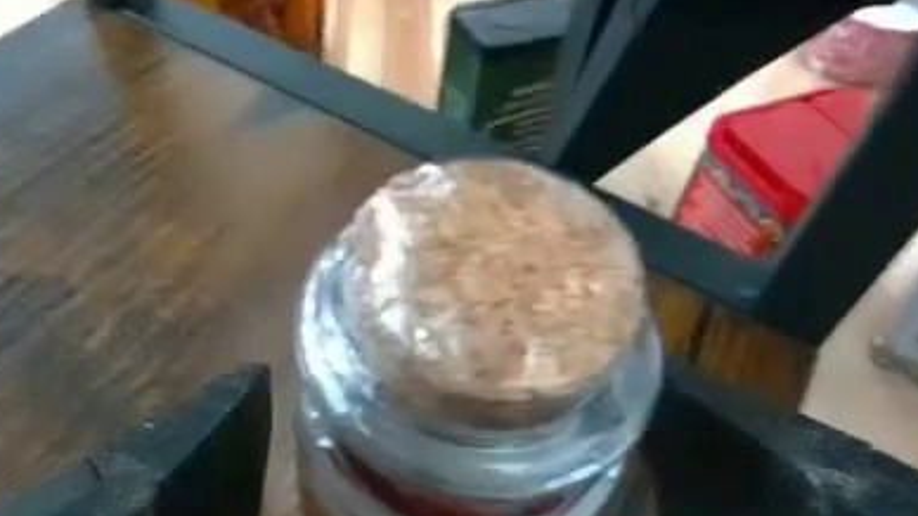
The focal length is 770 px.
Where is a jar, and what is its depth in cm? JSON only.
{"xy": [479, 337], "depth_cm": 7.6}
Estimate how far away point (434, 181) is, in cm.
8.9
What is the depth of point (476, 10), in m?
0.272
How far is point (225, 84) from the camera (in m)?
0.186
